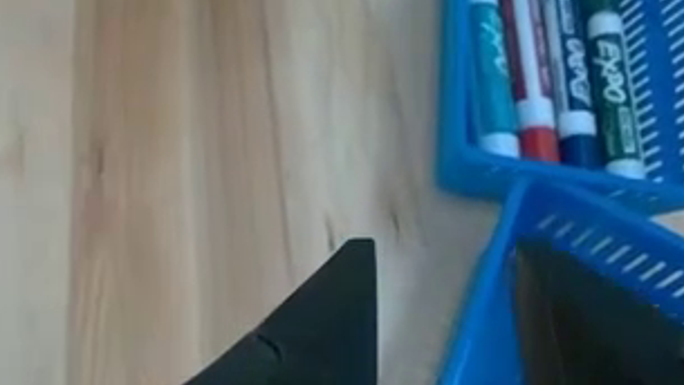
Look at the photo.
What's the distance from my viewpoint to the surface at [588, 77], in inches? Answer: Its depth is about 12.5 in.
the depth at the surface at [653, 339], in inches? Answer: 2.8 in, roughly.
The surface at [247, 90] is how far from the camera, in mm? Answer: Roughly 296 mm from the viewpoint.
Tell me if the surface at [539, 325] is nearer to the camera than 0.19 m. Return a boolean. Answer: True
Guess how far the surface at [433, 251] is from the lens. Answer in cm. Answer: The surface at [433, 251] sits about 28.7 cm away.
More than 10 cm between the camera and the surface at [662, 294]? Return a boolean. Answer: True
